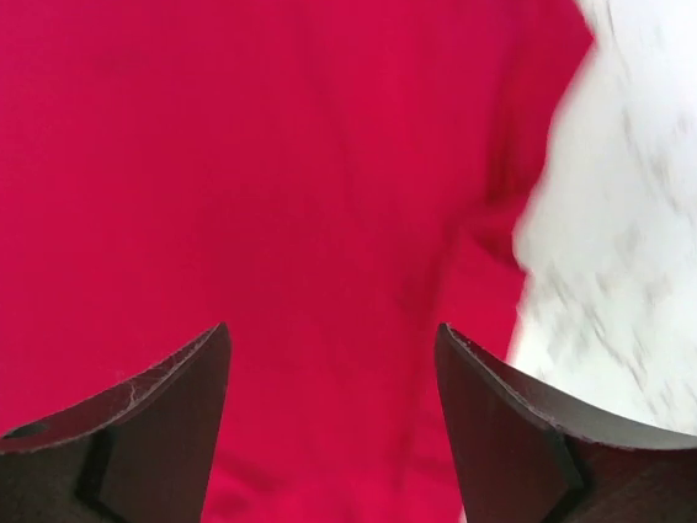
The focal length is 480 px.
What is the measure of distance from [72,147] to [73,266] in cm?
8.2

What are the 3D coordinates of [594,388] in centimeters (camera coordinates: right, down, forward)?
(14.6, 7.5, 28.6)

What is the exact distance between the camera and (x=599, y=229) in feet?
0.948

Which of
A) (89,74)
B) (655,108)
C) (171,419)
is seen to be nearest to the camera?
(171,419)

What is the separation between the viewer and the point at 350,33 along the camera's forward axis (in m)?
0.306

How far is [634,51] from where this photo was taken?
0.291 meters

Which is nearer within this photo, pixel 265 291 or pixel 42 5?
pixel 265 291

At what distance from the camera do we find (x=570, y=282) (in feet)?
0.950

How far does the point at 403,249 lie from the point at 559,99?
5.12 inches

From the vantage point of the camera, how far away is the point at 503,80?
11.56 inches

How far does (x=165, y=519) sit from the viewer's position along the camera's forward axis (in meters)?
0.092

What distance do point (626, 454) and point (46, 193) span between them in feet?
1.217

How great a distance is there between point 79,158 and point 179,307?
4.94 inches

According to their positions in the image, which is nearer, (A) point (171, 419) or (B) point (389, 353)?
(A) point (171, 419)

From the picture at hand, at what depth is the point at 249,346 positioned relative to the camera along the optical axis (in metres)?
0.306

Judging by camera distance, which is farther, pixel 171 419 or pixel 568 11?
pixel 568 11

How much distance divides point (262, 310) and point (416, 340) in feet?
0.322

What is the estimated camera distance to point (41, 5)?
0.333 meters

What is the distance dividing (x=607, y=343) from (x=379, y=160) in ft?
0.574

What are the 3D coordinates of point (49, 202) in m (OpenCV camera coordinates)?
(-0.207, -0.041, 0.326)

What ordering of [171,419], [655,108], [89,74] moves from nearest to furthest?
[171,419] → [655,108] → [89,74]

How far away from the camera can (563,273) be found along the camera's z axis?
29.0cm

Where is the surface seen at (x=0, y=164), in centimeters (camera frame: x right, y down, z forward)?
(-24.6, -6.9, 33.2)
